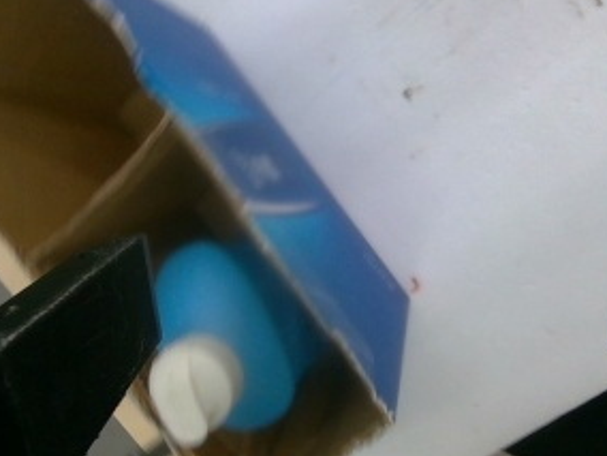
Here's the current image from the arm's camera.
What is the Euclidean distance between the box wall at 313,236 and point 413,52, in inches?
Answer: Around 6.3 in, point to point.
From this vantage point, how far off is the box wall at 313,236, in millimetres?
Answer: The depth is 237 mm.
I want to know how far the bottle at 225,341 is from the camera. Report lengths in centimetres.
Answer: The depth is 18.2 cm.
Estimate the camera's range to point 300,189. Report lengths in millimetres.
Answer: Approximately 273 mm.
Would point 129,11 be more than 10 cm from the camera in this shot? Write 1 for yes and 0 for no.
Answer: 1
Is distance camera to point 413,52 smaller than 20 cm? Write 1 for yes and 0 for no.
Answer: 0
